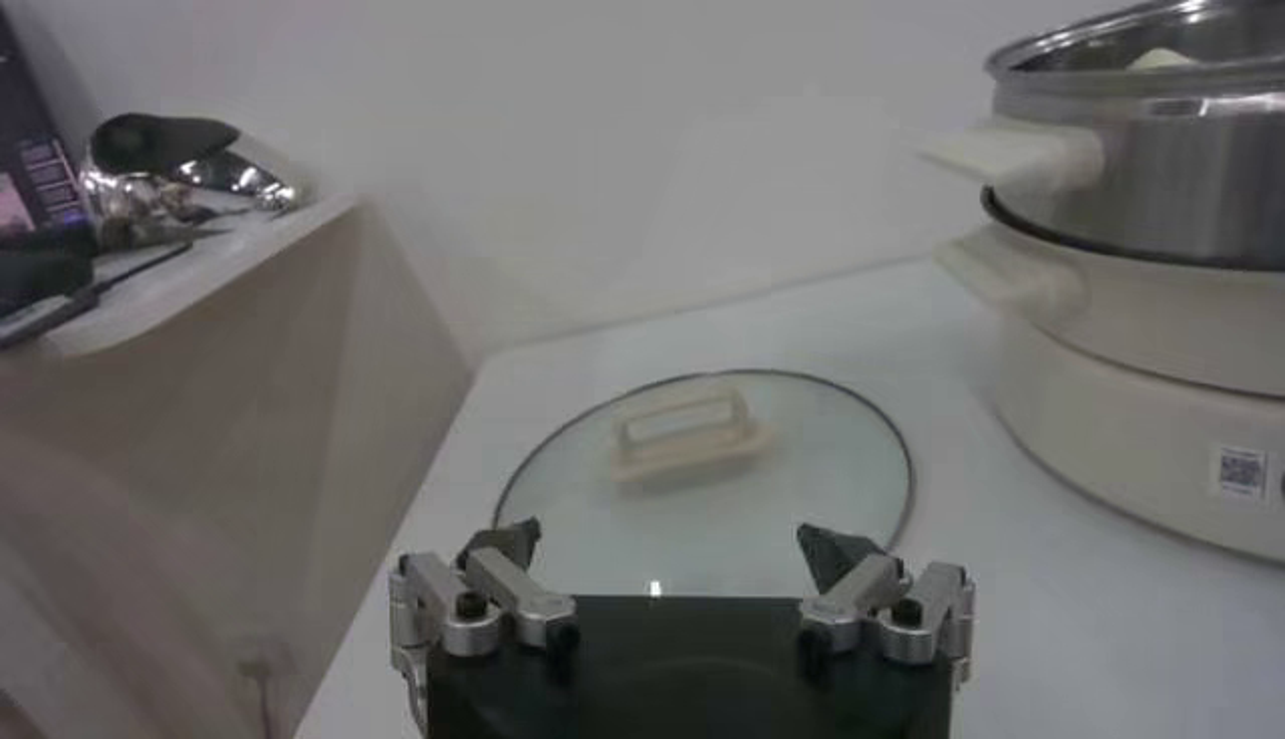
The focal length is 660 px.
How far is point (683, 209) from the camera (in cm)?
67.7
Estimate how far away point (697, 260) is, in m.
0.700
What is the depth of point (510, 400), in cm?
63.0
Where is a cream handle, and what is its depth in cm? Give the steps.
Position in the image: (1014, 155)
Edges: (933, 143), (1102, 167)
Size in pixels = √((1102 − 933)² + (167 − 143)²) = 171 px
Real size ≈ 7.9 cm
Distance from the camera = focal length × real size / size in pixels = 660 × 7.9 / 171 = 30.5 cm
